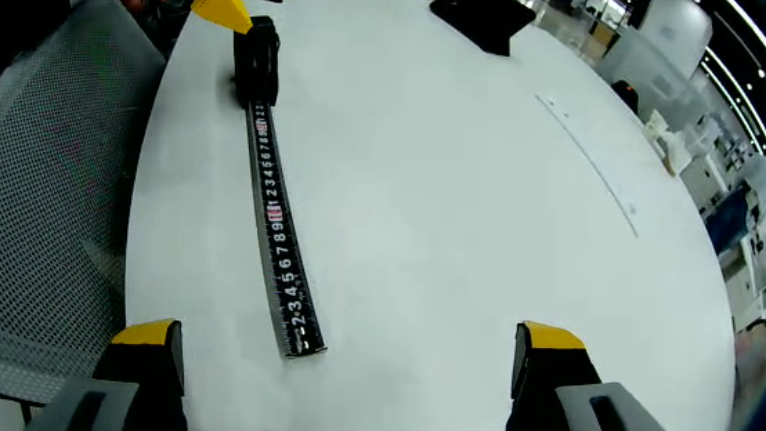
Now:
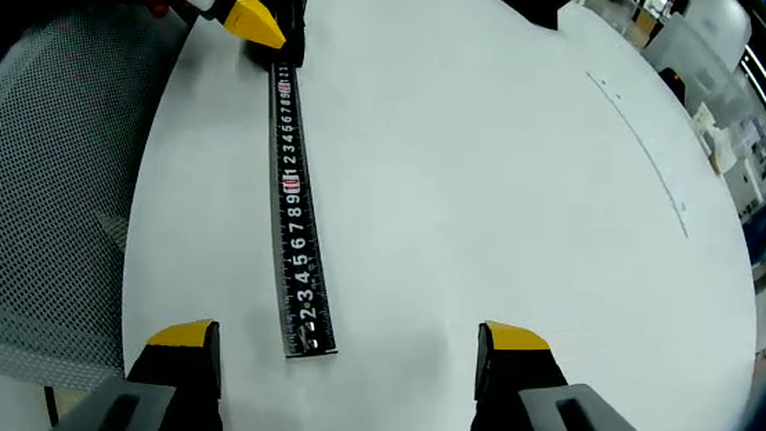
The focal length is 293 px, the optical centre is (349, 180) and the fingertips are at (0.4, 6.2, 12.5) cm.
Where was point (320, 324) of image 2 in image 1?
[309, 328]
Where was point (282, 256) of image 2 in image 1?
[273, 274]
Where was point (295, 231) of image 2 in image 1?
[281, 253]
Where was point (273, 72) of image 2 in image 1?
[250, 111]
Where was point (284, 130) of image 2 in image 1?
[264, 166]
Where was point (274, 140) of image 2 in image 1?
[257, 175]
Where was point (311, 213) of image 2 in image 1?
[294, 238]
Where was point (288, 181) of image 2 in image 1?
[272, 211]
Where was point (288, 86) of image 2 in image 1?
[264, 124]
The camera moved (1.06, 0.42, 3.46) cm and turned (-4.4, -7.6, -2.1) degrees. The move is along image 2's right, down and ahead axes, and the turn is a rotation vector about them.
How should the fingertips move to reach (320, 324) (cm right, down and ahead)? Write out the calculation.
Match in image 1: (309, 328)
Lens distortion: too large to triangulate
Depth by eye ≈ 13.4 cm
Right of the camera ≈ -1.5 cm
Down from the camera ≈ 7.2 cm
From the fingertips = (right, down, depth) - fingertips = (-1.5, 7.2, 13.4) - (0.4, 6.2, 12.5) = (-1.9, 1.0, 0.9) cm
Between the fingers? maybe
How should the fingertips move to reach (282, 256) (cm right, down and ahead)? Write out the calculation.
Match in image 1: (273, 274)
Lens distortion: too large to triangulate
Depth by eye ≈ 15.3 cm
Right of the camera ≈ -3.6 cm
Down from the camera ≈ 4.2 cm
From the fingertips = (right, down, depth) - fingertips = (-3.6, 4.2, 15.3) - (0.4, 6.2, 12.5) = (-4.0, -2.0, 2.8) cm
Between the fingers? no
